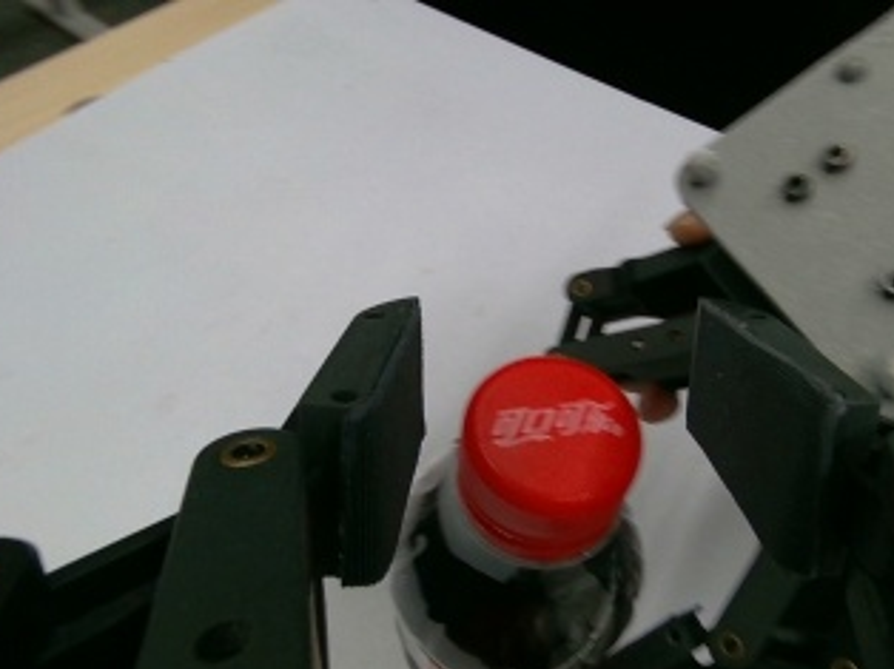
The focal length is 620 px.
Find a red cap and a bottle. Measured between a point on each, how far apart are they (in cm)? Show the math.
Red cap: pixel (550, 439), depth ≈ 10.8 cm
Bottle: pixel (516, 562), depth ≈ 11.9 cm
Offset in the image plane ≈ 2.6 cm
Depth offset = 11.9 - 10.8 = 1.1 cm
Total distance = √(offset in the image plane² + depth offset²) = √(2.6² + 1.1²) = 2.8 cm
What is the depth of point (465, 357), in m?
0.333
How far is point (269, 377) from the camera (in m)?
0.311
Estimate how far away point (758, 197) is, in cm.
10.7
